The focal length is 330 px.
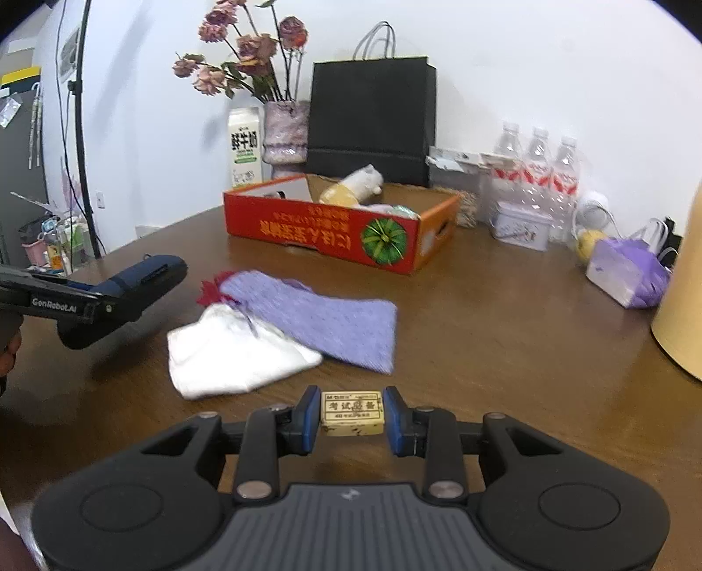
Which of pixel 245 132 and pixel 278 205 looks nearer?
pixel 278 205

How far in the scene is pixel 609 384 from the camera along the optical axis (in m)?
0.22

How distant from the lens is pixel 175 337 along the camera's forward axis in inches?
8.65

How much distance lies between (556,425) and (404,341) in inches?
5.58

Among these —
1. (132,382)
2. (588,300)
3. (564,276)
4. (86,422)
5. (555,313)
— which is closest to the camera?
(86,422)

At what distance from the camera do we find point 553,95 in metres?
0.45

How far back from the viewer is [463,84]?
51.9 cm

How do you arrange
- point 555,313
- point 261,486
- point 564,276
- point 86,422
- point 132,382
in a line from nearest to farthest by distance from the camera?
1. point 261,486
2. point 86,422
3. point 132,382
4. point 555,313
5. point 564,276

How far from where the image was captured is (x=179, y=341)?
0.22 m

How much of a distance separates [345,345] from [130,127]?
4.544ft

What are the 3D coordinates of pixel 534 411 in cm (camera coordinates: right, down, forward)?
(13.1, 6.7, 20.2)

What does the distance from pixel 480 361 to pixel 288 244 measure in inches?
12.44

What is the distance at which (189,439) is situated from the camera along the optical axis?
0.08 metres

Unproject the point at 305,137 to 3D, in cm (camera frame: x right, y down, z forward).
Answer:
(-10.0, -38.8, 62.3)

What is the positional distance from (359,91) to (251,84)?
28.8 cm

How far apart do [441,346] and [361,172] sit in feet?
1.26

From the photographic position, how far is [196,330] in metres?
0.23

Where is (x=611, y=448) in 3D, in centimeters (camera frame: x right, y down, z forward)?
(18.5, 9.4, 16.3)

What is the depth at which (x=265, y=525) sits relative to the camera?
0.05 m

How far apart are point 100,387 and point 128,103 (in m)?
1.35

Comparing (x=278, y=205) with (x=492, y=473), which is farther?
(x=278, y=205)

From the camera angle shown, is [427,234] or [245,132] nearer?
[427,234]

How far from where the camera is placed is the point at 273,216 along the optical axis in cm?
43.8
